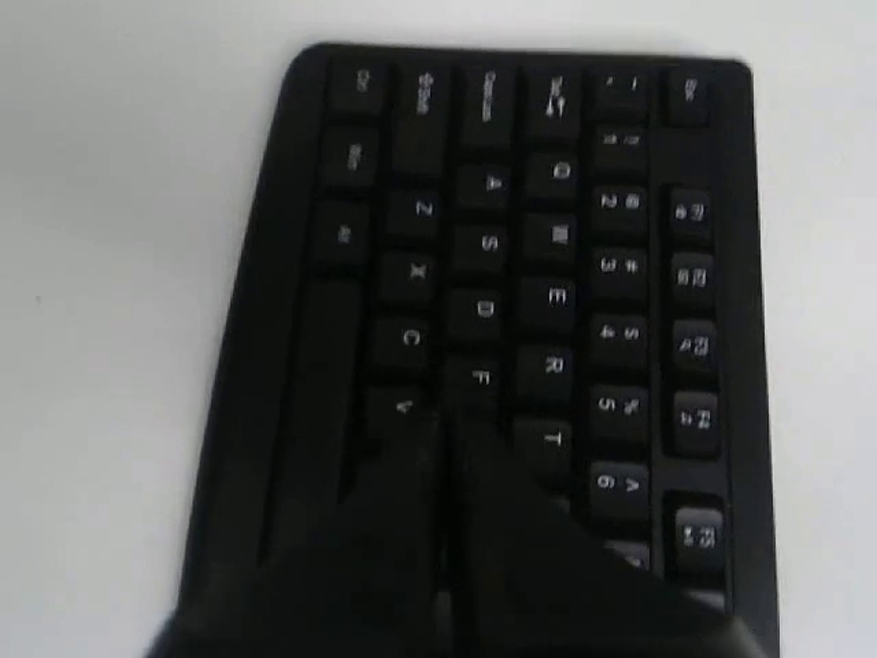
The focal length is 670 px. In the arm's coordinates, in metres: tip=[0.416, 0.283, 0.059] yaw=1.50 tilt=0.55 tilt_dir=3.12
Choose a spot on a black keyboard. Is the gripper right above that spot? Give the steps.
Black keyboard: at (513, 236)
Where the gripper would land: (444, 469)
Offset right in the image: about 0.018 m
Offset up in the image: about 0.063 m
Image right, in the arm's axes = (cos(yaw), sin(yaw)) = (cos(1.50), sin(1.50)) = (0.071, 0.997)
Image up, in the arm's axes = (-sin(yaw), cos(yaw)) = (-0.997, 0.071)
Move = offset right * image right + offset up * image up = 0.018 * (0.071, 0.997) + 0.063 * (-0.997, 0.071) = (-0.062, 0.022) m
Target = tip + move = (0.416, 0.283) + (-0.062, 0.022) = (0.354, 0.305) m
Distance to move = sqrt((-0.062)^2 + 0.022^2) = 0.066 m
Lined up (within 0.02 m)? 0.066 >= 0.02, so no
